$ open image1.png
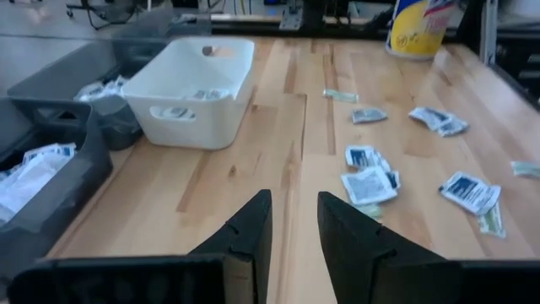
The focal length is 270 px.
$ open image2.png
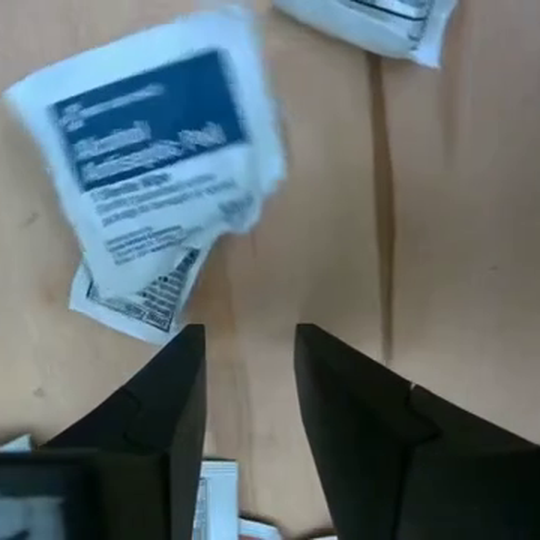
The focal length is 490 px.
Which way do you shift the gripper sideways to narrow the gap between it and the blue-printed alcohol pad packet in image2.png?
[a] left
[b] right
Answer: a
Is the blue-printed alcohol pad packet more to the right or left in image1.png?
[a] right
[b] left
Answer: a
